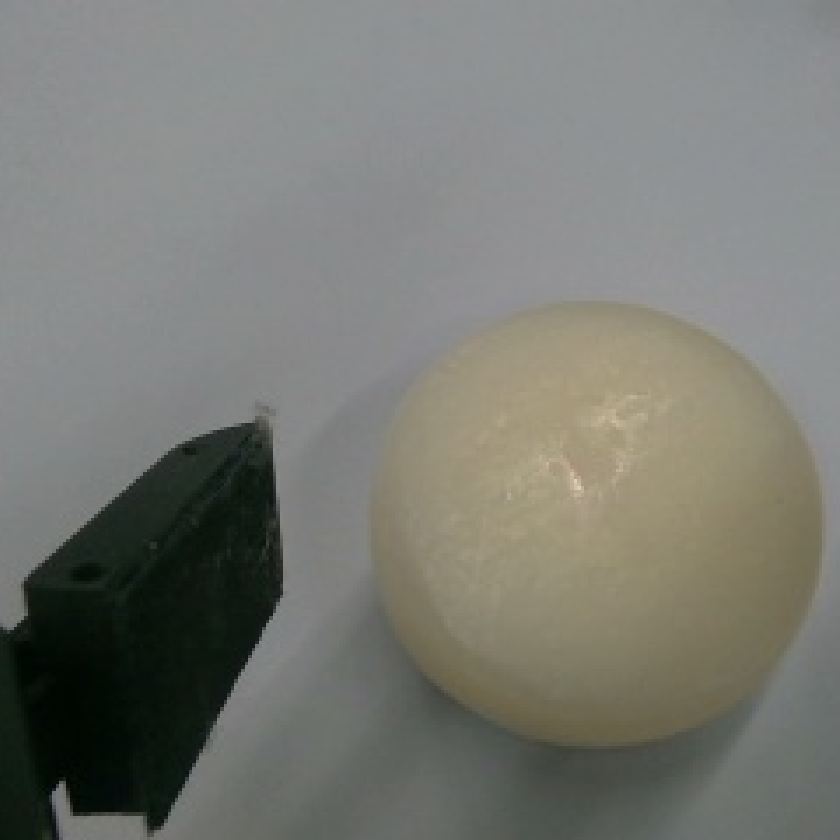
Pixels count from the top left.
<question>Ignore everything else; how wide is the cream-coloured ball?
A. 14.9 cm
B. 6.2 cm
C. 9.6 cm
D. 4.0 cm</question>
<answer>B</answer>
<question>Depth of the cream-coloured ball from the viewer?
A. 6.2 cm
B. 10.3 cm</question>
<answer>B</answer>
